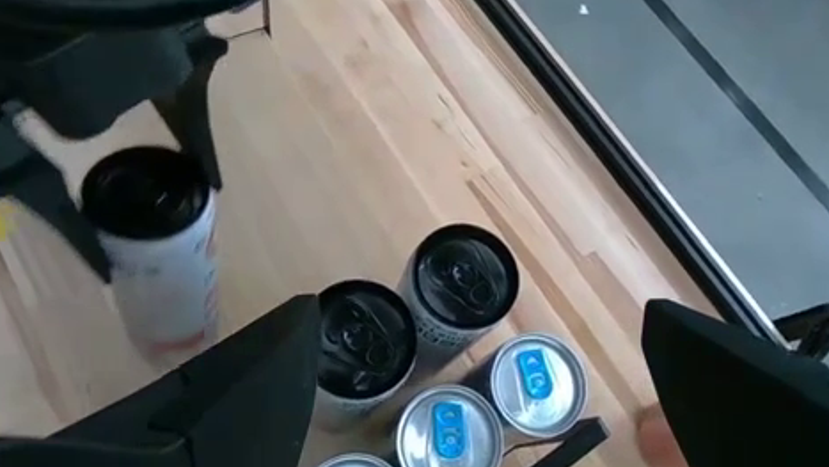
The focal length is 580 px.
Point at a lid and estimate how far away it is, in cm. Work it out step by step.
Position in the image: (450, 430)
Opposite edges: (396, 443), (503, 443)
Size in pixels = 503 - 396 = 107 px
True size ≈ 5.1 cm
Distance = focal length · true size / size in pixels = 580 · 5.1 / 107 = 27.6 cm
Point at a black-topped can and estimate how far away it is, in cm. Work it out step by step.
Position in the image: (460, 274)
Opposite edges: (414, 252), (482, 334)
Size in pixels = √((482 - 414)² + (334 - 252)²) = 107 px
True size ≈ 5.2 cm
Distance = focal length · true size / size in pixels = 580 · 5.2 / 107 = 28.2 cm
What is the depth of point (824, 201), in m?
1.812
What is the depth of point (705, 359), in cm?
8.6
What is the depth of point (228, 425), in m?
0.067
